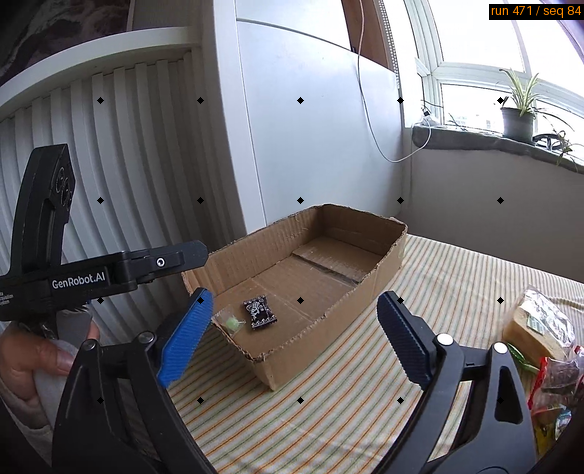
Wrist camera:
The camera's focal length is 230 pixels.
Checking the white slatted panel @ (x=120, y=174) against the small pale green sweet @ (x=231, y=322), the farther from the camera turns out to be the white slatted panel.
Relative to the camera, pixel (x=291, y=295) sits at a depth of 27.1 cm.
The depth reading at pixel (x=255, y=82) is 25.7 cm.
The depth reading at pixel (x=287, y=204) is 35.8 cm.
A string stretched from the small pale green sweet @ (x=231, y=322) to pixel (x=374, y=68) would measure 65.9 cm.
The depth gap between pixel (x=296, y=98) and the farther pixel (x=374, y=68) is 14.9 cm.
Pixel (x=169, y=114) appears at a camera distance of 29.3 cm.
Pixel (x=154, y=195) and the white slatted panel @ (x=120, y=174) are 7.3 cm apart.
